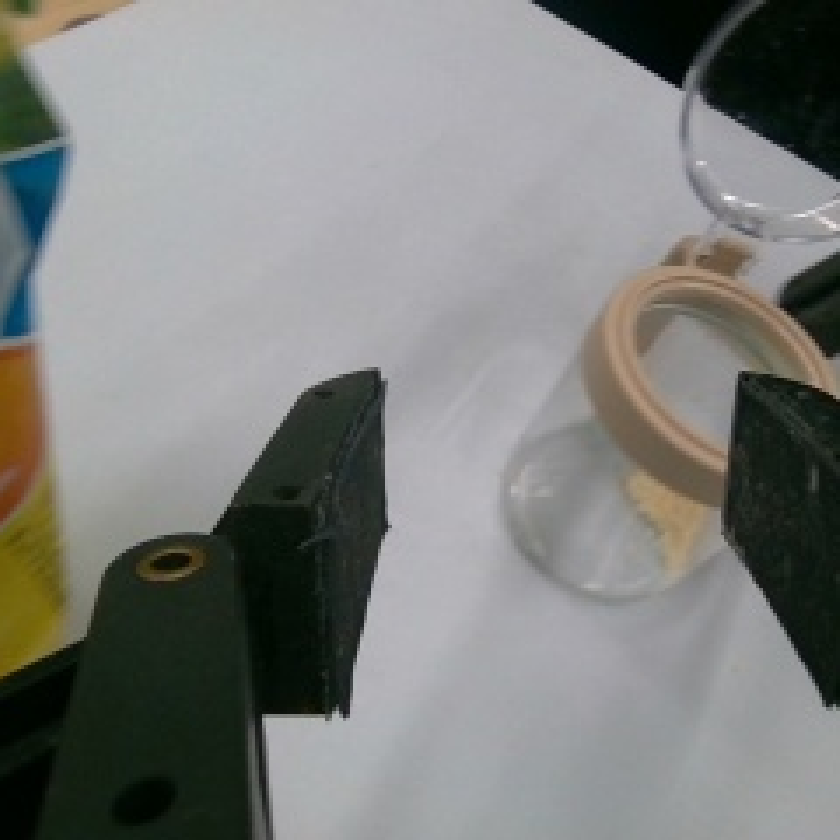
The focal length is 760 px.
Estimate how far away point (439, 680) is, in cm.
23.9
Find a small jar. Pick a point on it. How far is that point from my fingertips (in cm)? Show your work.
Where the fingertips would meet: at (551, 433), depth ≈ 11.2 cm
Small jar: at (677, 344), depth ≈ 24.3 cm
Forward = object depth - fingertip depth = 24.3 - 11.2 = 13.1 cm
Right of the fingertips ≈ 5.2 cm
Down from the fingertips ≈ -2.6 cm
Distance = √(forward² + right² + down²) = √(13.1² + 5.2² + (-2.6)²) = 14.3 cm
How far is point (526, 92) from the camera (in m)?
0.438
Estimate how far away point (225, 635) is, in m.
0.062
